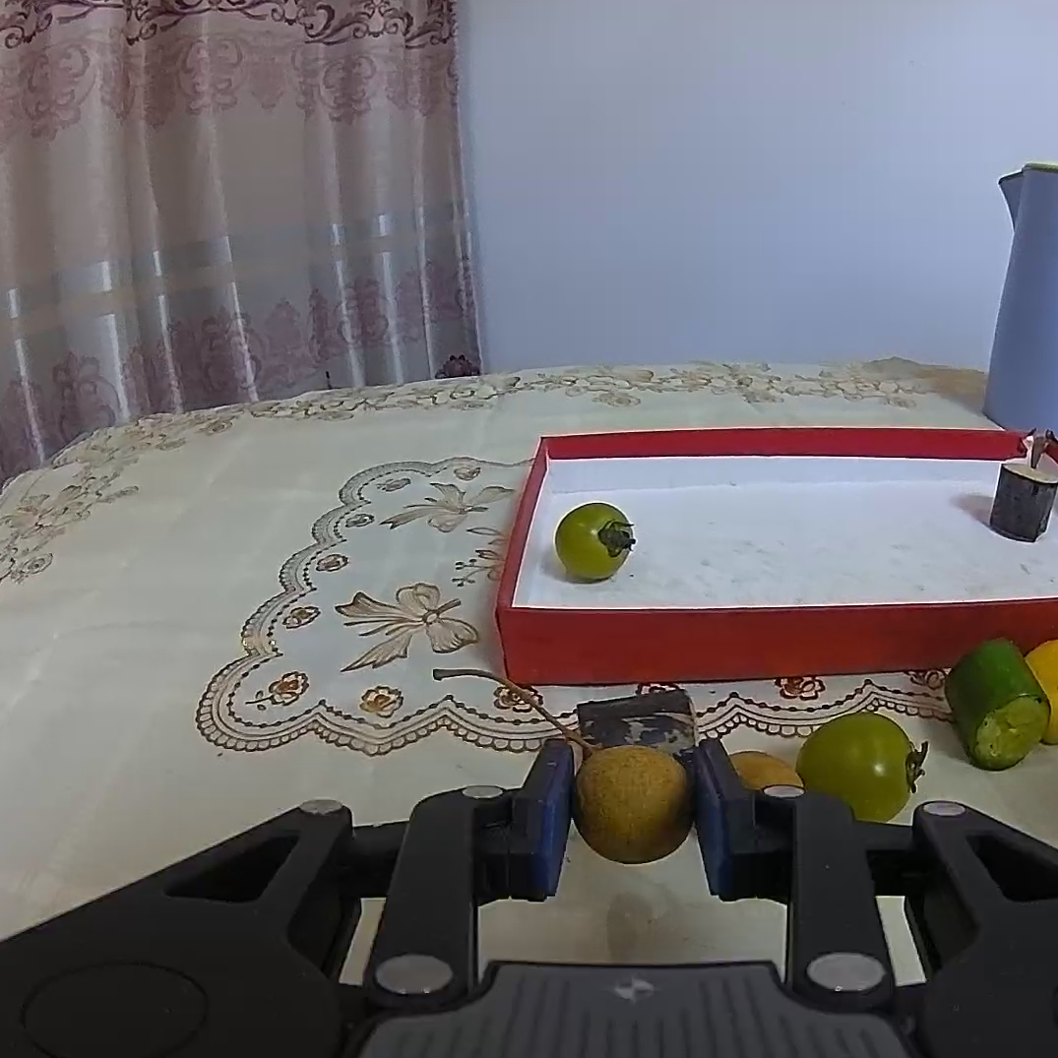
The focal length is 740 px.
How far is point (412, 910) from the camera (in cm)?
7.0
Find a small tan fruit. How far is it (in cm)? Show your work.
Location: (629, 794)
Edges: (633, 745), (633, 863)
Size in pixels = 863 - 745 = 118 px
Real size ≈ 2.2 cm
Depth = focal length × real size / size in pixels = 740 × 2.2 / 118 = 13.8 cm
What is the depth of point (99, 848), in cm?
18.8
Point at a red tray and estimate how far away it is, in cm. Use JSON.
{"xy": [787, 550], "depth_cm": 35.5}
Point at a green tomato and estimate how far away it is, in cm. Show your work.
Location: (596, 541)
Edges: (565, 568), (621, 512)
Size in pixels = √((621 - 565)² + (568 - 512)²) = 79 px
Real size ≈ 3.5 cm
Depth = focal length × real size / size in pixels = 740 × 3.5 / 79 = 32.8 cm
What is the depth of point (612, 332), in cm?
129.3
